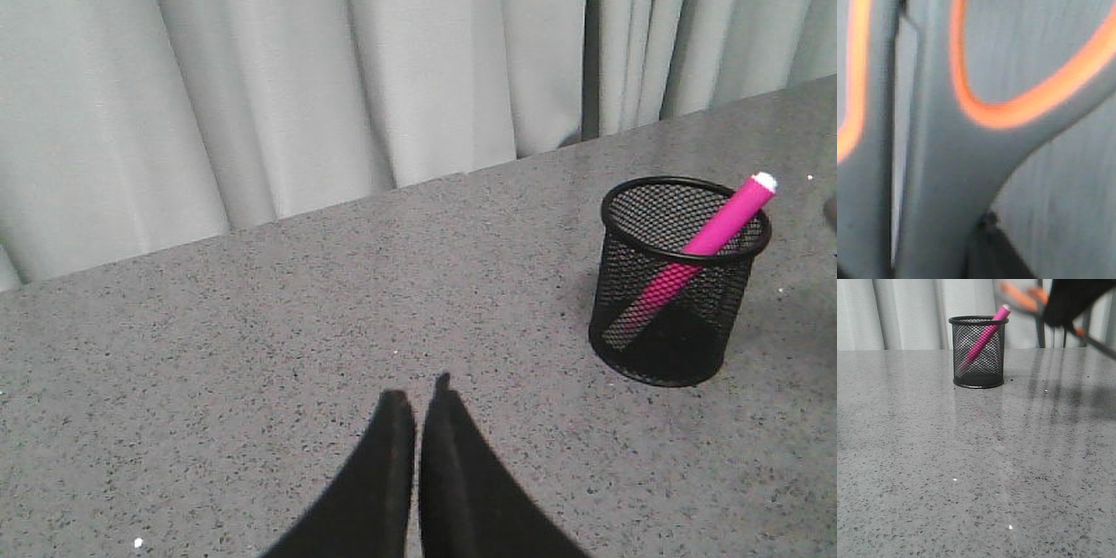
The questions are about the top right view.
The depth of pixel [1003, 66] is 24.0 cm.
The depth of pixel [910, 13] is 10.7 cm.
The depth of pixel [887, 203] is 11.5 cm.
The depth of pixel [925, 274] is 11.7 cm.
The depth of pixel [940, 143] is 11.1 cm.
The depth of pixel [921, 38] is 10.8 cm.
